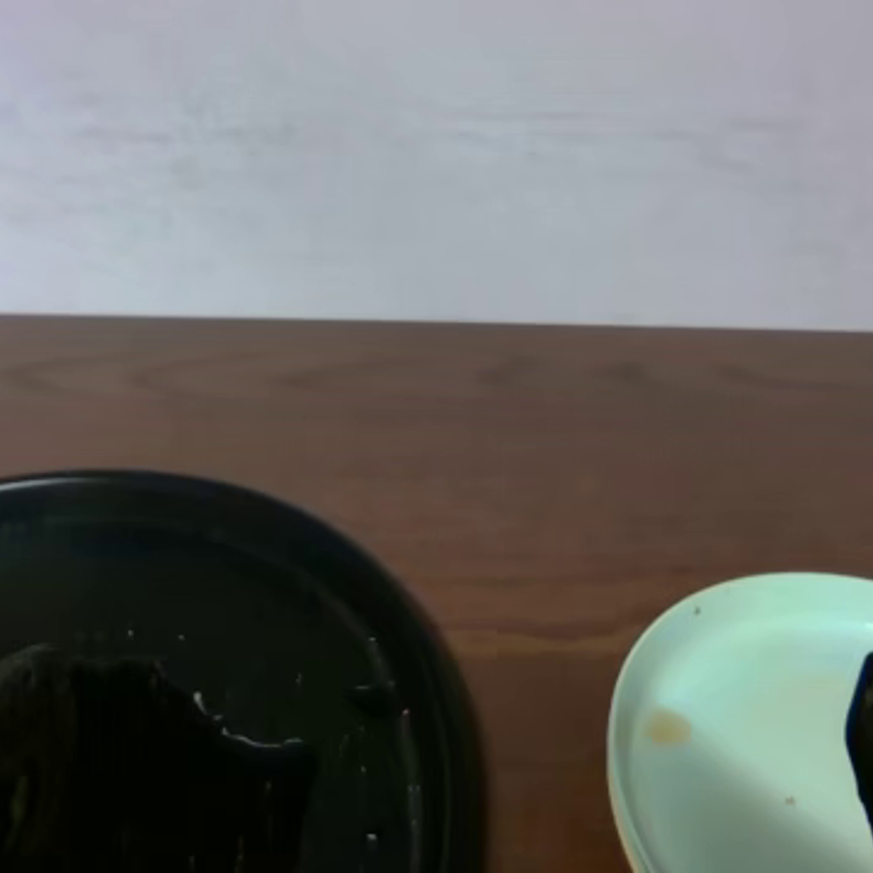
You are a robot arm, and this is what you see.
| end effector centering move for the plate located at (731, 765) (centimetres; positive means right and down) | [+9.4, +14.2] |
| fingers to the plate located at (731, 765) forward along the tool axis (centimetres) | 12.4 |
